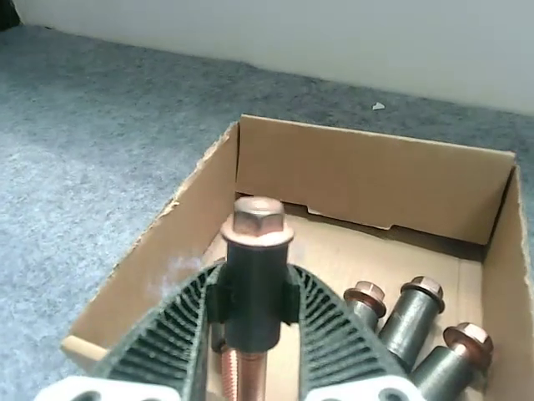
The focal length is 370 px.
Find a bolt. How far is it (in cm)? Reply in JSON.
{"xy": [365, 296], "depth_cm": 17.2}
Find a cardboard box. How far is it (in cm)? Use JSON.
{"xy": [386, 209], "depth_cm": 21.3}
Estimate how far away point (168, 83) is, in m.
0.39
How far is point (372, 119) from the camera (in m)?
0.32
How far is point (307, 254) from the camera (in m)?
0.21
